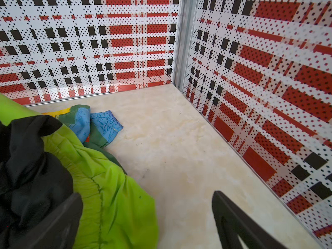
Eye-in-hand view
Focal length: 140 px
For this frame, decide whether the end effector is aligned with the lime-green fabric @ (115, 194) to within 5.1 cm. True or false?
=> false
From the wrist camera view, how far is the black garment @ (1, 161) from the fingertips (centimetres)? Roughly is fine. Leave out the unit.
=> 14
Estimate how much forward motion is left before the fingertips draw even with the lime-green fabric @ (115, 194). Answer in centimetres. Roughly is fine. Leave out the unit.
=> 6
